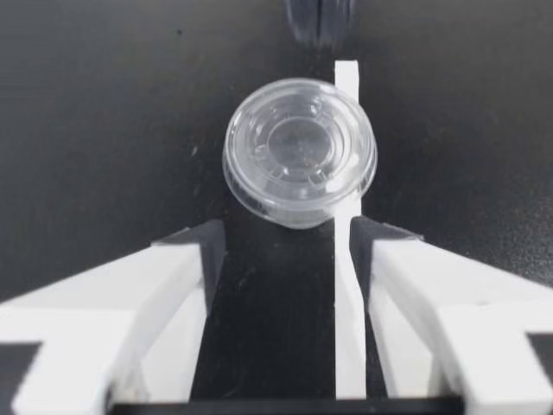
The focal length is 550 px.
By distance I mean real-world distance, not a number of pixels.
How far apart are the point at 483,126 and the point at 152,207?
116 mm

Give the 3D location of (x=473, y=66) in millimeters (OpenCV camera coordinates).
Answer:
(66, -50, 200)

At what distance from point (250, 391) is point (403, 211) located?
2.88 inches

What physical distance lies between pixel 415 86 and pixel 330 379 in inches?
4.17

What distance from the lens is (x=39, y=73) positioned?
0.664 ft

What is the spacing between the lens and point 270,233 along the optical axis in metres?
0.176

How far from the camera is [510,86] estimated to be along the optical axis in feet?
0.646

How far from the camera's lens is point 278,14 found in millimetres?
211

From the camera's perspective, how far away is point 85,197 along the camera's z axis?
18.3 centimetres

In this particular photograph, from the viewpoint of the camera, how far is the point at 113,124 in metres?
0.194

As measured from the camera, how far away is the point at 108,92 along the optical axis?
199 millimetres

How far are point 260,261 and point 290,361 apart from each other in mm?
32

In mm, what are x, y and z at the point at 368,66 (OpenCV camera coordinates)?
(27, -51, 201)

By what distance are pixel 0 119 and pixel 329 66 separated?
0.391 feet

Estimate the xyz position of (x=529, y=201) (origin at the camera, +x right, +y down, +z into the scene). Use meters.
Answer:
(0.077, -0.001, 0.179)

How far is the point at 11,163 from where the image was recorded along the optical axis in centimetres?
18.8

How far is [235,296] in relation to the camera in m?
0.168
